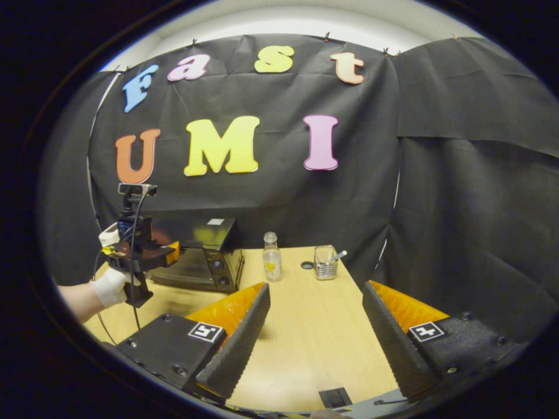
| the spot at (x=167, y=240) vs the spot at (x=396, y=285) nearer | The spot at (x=167, y=240). |
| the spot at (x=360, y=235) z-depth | 36.0 inches. |
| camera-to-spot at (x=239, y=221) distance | 33.8 inches. |
